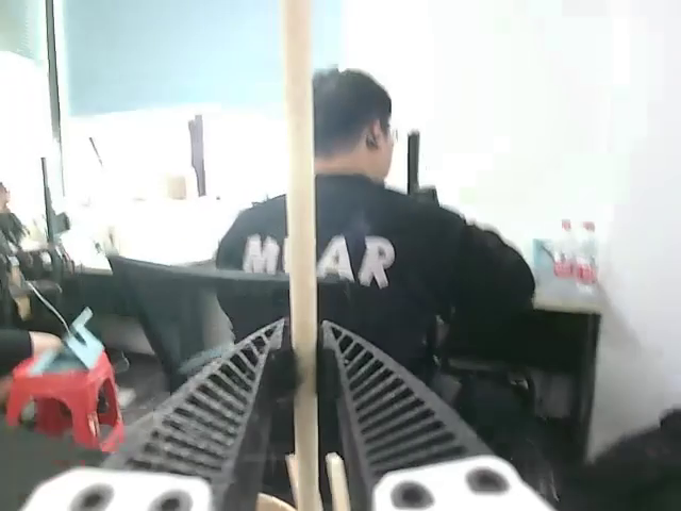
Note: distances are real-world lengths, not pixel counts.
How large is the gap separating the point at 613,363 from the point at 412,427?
162.9 centimetres

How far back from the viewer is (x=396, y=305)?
2.355 feet

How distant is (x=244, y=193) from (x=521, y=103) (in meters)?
1.23

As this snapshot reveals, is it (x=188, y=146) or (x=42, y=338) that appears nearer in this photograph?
(x=42, y=338)

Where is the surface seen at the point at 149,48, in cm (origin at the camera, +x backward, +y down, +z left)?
(-227.9, -94.1, 86.8)

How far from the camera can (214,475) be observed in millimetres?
80

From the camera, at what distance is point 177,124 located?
2.31 metres

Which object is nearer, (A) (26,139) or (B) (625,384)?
(B) (625,384)

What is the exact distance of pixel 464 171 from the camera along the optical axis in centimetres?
177.3

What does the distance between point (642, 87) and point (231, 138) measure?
5.236 feet

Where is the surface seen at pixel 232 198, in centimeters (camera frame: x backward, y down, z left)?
(-226.6, -23.6, 47.8)

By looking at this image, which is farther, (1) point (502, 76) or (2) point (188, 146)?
(2) point (188, 146)

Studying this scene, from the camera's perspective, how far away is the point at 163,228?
2.38m

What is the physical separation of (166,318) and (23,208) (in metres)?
1.84

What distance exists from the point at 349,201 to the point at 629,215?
1.04 meters

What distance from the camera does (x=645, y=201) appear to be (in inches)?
52.67

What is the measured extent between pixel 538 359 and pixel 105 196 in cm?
214.1

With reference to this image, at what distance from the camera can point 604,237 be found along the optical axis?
1463 mm

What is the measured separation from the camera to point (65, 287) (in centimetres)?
200.9

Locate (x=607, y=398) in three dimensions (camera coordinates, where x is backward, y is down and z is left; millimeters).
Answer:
(-1493, 462, -840)

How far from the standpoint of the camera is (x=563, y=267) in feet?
5.26
